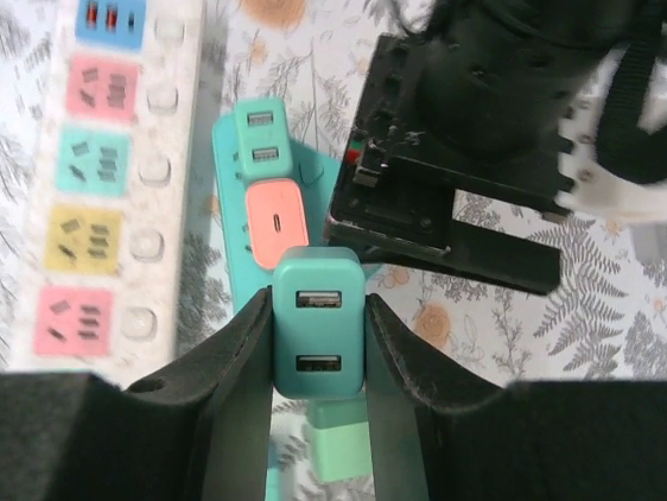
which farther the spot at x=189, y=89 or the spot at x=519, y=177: spot at x=189, y=89
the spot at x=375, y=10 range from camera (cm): 34
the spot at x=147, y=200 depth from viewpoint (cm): 25
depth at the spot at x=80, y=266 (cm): 24
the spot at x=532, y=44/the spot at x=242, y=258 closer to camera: spot at x=532, y=44
